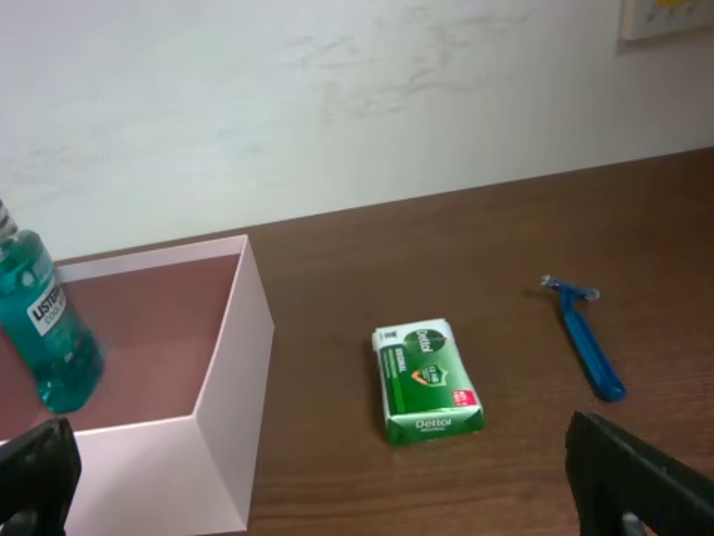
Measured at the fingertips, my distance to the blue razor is twenty-eight centimetres.
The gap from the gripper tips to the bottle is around thirty-one centimetres.
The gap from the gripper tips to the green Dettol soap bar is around twenty-one centimetres.
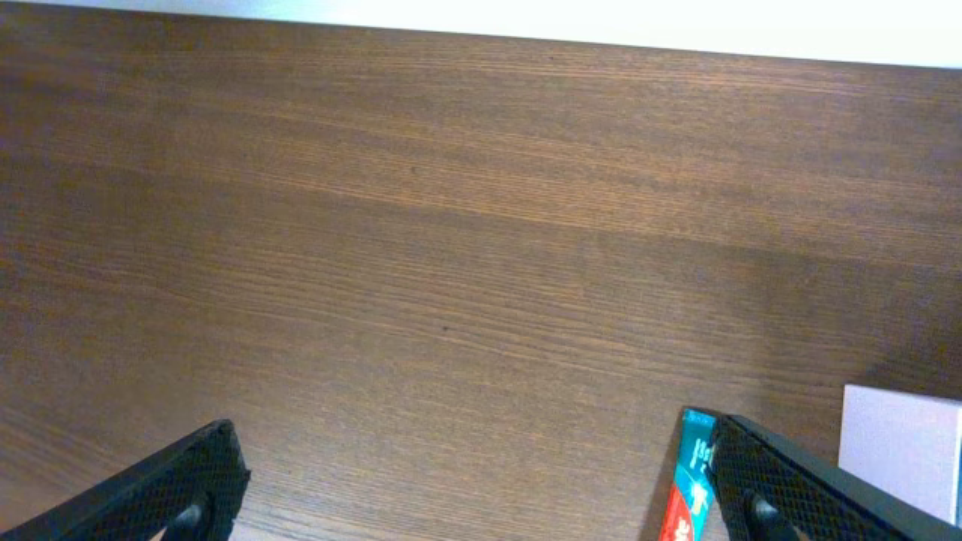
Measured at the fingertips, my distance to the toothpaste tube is twenty-nine centimetres.
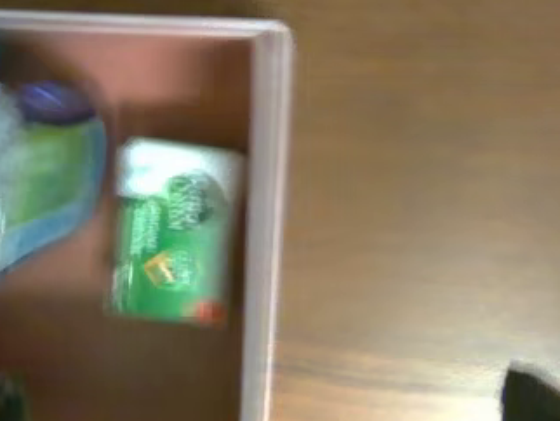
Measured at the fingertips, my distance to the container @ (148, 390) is twenty-three centimetres.
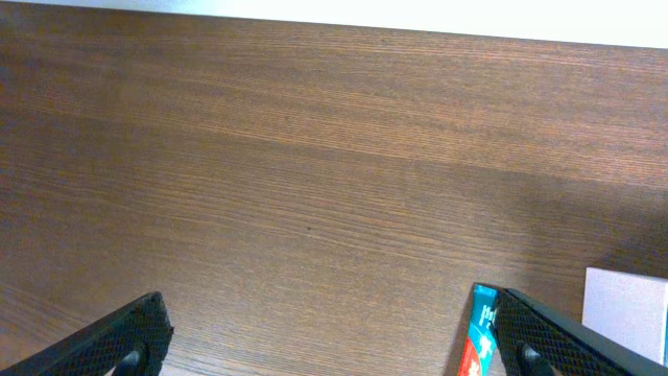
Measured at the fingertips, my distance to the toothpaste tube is twenty-nine centimetres.
